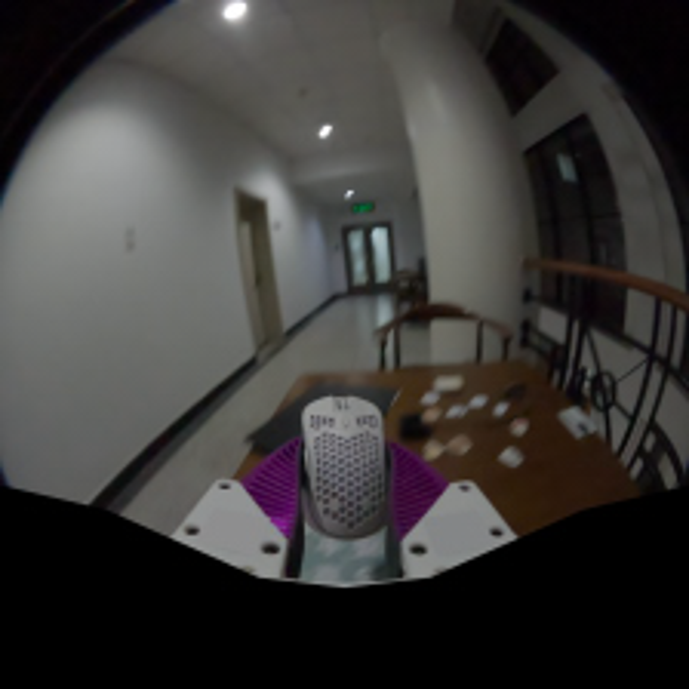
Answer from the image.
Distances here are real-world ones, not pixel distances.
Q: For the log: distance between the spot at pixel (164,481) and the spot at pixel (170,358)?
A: Around 0.93 metres, point to point.
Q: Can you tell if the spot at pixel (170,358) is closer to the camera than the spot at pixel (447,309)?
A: No.
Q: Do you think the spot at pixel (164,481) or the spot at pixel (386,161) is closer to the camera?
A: The spot at pixel (164,481), I think.
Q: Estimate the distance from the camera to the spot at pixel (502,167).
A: Its depth is about 1.15 metres.
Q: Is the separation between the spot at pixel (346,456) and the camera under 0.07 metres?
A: No.
